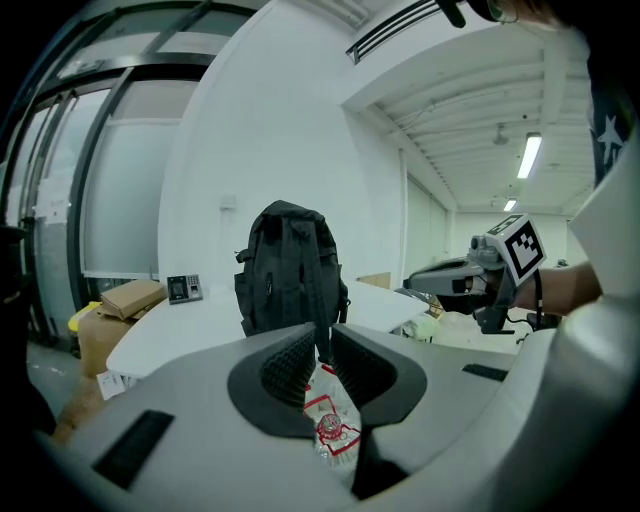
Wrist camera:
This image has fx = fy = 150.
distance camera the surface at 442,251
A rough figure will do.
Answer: 3.7 metres.
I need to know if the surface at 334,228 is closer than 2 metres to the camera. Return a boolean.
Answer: True
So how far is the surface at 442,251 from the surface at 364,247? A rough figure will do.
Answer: 3.8 metres.
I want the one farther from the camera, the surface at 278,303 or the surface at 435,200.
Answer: The surface at 435,200.
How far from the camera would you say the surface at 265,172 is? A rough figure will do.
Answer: 0.9 metres.
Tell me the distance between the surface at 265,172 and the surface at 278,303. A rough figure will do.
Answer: 0.8 metres.
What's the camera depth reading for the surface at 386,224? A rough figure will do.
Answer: 1.6 metres.
